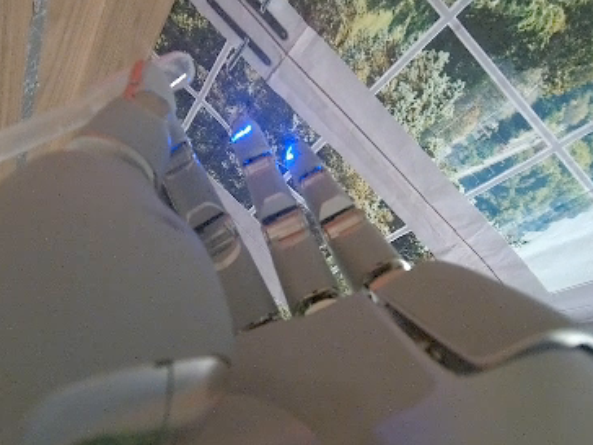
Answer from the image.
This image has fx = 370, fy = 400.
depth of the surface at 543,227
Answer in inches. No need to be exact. 22 in.
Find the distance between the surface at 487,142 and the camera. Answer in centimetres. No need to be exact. 51 cm.
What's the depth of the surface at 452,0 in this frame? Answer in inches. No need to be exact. 17 in.
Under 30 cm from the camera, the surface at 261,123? No.
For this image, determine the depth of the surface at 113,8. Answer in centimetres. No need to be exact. 41 cm.
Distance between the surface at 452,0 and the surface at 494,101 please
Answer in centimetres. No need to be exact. 12 cm.
